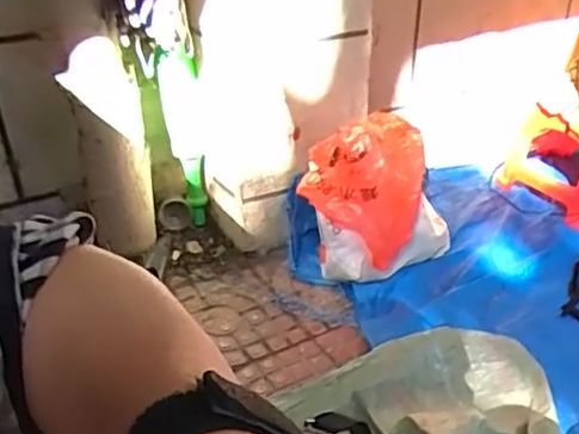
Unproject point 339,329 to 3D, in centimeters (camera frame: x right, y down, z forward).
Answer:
(9.2, 20.4, 120.8)

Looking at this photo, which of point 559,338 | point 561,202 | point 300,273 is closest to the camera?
point 559,338

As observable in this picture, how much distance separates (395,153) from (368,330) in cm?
32.4

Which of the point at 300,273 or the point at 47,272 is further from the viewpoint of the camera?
the point at 300,273

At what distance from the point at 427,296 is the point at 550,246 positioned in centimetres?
37.5

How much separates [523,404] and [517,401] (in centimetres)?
1.1

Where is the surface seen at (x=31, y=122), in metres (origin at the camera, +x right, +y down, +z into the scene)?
(-0.443, -0.163, 1.292)

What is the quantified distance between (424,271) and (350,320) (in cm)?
20.6

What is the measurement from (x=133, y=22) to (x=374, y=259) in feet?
1.825

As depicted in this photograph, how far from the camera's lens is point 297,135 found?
1329 mm

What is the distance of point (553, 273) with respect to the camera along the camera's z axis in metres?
1.352

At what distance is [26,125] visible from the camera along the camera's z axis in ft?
4.278

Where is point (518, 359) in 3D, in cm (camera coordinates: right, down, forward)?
(37.5, 23.4, 105.3)

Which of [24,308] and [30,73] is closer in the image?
[24,308]

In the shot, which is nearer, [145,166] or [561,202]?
[145,166]

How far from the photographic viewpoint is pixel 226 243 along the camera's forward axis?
1386mm

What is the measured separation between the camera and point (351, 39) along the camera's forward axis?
1.264 m

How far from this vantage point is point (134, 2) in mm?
1124

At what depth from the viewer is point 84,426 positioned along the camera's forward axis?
0.944 feet

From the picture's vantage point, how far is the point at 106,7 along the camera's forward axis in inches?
44.97

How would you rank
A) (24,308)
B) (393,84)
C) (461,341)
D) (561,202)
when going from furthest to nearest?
1. (393,84)
2. (561,202)
3. (461,341)
4. (24,308)

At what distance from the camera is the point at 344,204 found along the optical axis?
1224 mm

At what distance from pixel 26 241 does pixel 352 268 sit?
990mm
